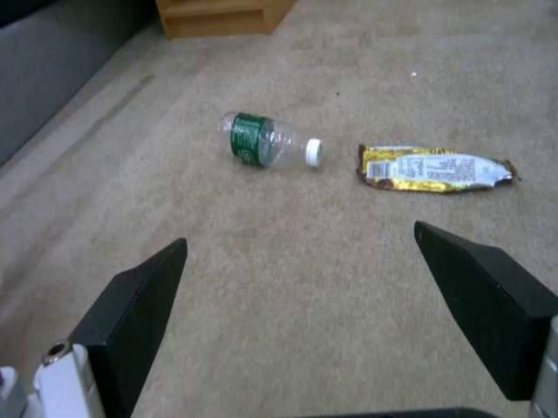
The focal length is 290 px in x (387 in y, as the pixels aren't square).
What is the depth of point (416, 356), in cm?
27.5
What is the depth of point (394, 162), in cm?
41.9
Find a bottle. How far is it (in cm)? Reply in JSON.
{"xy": [268, 141], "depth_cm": 45.1}
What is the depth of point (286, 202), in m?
0.43
